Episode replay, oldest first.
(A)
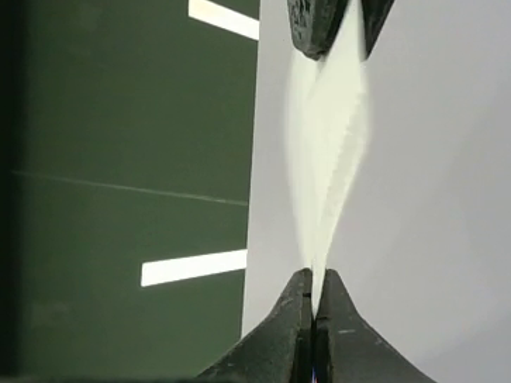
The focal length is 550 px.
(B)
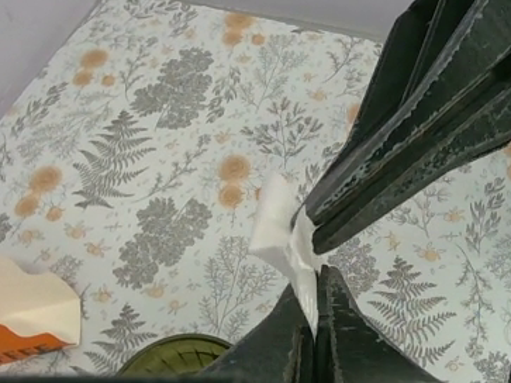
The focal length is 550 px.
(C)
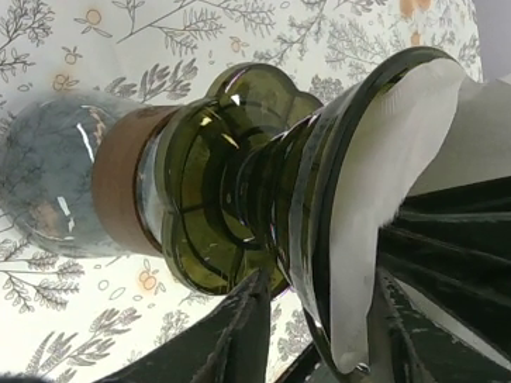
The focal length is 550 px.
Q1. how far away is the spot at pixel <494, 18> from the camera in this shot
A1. 0.74 meters

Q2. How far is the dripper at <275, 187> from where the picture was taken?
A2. 0.17 meters

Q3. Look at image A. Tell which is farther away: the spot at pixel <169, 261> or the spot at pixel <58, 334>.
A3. the spot at pixel <58, 334>

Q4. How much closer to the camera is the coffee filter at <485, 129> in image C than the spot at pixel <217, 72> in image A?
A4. 1.74 meters

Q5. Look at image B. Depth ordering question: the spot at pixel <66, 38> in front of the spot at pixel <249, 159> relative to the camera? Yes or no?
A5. no

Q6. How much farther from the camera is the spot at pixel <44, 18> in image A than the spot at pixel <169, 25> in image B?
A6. 1.60 meters

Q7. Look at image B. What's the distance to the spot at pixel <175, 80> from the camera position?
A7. 0.80 meters

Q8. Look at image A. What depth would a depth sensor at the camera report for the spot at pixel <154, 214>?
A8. 2.12 meters

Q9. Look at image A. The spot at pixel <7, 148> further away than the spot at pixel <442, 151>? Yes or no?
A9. yes

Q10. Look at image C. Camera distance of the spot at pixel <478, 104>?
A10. 0.17 meters

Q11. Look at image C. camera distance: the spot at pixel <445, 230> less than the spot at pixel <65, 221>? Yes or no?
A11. yes

